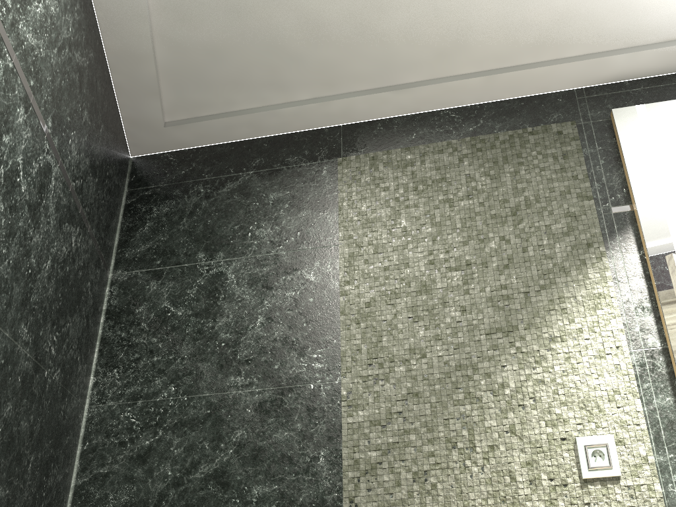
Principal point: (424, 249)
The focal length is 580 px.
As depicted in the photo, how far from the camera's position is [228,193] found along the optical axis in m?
2.58

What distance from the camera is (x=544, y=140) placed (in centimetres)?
243

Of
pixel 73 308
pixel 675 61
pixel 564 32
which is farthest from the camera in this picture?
pixel 675 61

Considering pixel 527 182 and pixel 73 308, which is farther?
pixel 527 182

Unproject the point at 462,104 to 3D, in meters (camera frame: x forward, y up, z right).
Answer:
(2.57, 0.64, 0.17)

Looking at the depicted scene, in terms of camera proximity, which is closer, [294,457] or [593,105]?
[294,457]

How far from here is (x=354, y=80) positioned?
95.5 inches

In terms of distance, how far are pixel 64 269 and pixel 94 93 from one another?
2.15ft

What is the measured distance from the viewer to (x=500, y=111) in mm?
2529

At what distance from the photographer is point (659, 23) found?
225 centimetres

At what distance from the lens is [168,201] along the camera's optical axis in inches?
103

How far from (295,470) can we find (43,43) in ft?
5.01

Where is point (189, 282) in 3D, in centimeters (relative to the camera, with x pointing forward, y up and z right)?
(242, -14, -99)

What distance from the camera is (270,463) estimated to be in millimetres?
2062

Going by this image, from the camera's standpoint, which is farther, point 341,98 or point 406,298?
point 341,98

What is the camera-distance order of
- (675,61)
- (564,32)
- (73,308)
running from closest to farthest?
(73,308)
(564,32)
(675,61)

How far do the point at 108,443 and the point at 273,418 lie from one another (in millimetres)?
656

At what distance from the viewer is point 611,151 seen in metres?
2.36

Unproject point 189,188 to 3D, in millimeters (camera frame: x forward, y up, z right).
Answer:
(2630, 277, -1073)

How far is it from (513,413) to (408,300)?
574mm

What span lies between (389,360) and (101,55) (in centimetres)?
154

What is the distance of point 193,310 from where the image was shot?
2.37m

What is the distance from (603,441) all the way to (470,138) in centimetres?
131
